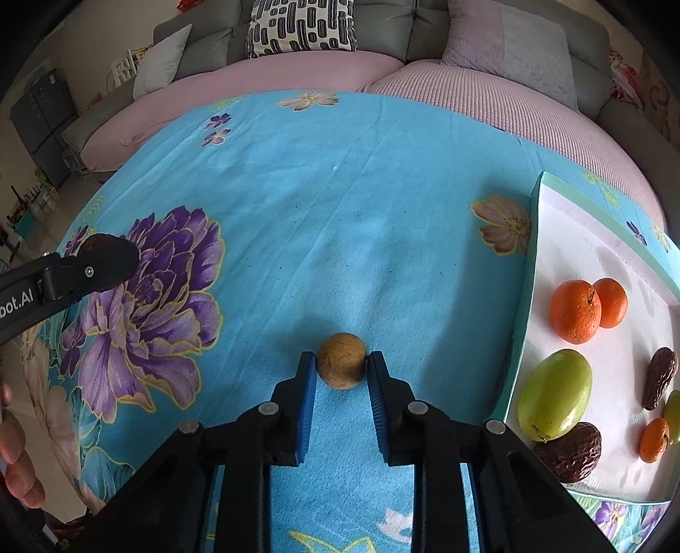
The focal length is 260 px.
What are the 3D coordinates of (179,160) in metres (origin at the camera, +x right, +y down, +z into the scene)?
(-0.199, -0.165, 0.251)

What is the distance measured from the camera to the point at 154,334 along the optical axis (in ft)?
0.470

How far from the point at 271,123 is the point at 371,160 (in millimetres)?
152

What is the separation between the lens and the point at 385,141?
0.744 feet

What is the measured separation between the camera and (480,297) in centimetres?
14.2

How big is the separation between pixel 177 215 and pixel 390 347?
212 millimetres

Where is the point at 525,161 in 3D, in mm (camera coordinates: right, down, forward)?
(211, -147, 210)

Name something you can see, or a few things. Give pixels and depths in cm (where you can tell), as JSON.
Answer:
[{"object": "tray", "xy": [521, 323], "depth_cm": 11.1}, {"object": "small round brown fruit", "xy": [341, 360], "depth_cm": 11.2}, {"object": "green fruit", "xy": [555, 394]}]

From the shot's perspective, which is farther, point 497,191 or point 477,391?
point 497,191

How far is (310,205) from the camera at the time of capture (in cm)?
18.9

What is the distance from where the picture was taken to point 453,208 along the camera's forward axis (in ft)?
0.586

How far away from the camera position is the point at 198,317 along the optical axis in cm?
14.9

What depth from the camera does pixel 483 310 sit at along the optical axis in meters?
0.137

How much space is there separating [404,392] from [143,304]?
0.185 metres

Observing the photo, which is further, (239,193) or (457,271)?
(239,193)

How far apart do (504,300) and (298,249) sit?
0.448 ft

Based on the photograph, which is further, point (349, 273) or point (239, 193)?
point (239, 193)

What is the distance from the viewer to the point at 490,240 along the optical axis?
16.2cm
